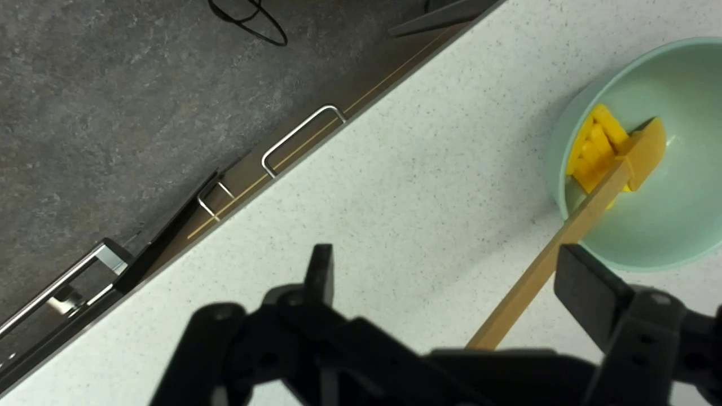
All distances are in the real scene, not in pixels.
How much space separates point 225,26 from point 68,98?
491 mm

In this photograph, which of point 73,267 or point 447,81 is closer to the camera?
point 447,81

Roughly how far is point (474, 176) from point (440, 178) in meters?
0.03

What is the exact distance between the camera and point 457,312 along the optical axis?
431mm

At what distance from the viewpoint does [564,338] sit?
45.5 cm

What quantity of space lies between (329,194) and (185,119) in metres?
1.01

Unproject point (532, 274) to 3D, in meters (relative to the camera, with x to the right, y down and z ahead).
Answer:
(0.111, 0.046, 0.269)

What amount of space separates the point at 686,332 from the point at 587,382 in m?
0.05

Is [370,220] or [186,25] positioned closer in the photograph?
[370,220]

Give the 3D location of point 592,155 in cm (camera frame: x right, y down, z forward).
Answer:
(19.7, -4.2, 35.3)

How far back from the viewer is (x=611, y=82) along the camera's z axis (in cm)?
26.9

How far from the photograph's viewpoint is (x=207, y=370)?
0.09 m

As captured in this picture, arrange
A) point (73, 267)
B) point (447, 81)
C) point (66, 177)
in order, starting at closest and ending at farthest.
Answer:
point (447, 81), point (73, 267), point (66, 177)

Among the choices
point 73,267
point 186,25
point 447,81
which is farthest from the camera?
point 186,25

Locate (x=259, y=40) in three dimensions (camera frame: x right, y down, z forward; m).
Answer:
(-0.290, -0.460, 1.162)

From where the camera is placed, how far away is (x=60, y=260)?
1.34 m

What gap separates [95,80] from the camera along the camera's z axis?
3.796 ft

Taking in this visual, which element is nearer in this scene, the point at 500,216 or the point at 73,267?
the point at 500,216

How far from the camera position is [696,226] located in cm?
35.1

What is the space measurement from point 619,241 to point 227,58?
1.11 m

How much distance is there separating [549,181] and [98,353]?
451 mm

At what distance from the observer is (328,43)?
1179mm

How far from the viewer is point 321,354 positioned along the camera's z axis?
9.5cm
